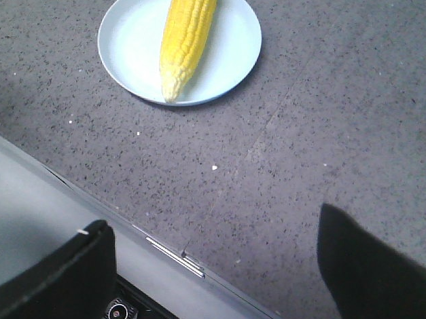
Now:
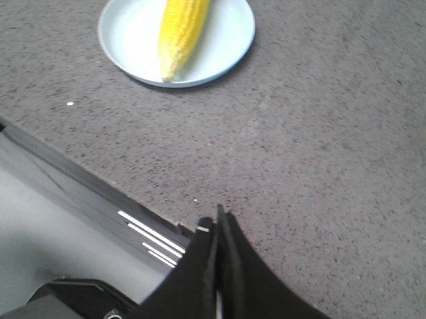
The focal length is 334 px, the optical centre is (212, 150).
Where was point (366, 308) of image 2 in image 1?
out of view
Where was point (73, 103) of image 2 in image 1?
[73, 121]
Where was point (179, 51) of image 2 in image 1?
[181, 71]
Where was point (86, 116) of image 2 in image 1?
[87, 136]
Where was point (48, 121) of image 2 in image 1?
[48, 141]
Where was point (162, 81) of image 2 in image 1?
[164, 101]
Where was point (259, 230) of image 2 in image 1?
[265, 261]
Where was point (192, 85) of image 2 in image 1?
[196, 104]
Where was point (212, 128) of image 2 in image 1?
[217, 150]
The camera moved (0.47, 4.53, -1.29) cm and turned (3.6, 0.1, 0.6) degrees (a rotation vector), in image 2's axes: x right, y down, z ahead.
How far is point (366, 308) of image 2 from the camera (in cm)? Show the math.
In image 1: out of view, so can't triangulate
Depth ≈ 27.9 cm
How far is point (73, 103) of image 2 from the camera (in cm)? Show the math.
In image 1: (73, 121)
Lens distortion: small
Without the rotation = (73, 121) rotated by (-3.6, -0.1, -0.6) degrees = (73, 143)
Parallax in y = 143 − 103 = 40 px
Pixels from centre = 143 − 150 = -7 px
Depth = (focal length × move down − pixels from centre × move ahead) / parallax = (334 × 4.53 − (-7) × (-1.29)) / 40 = (1513.02 − 9.03) / 40 = 1503.99 / 40 = 37.6 cm
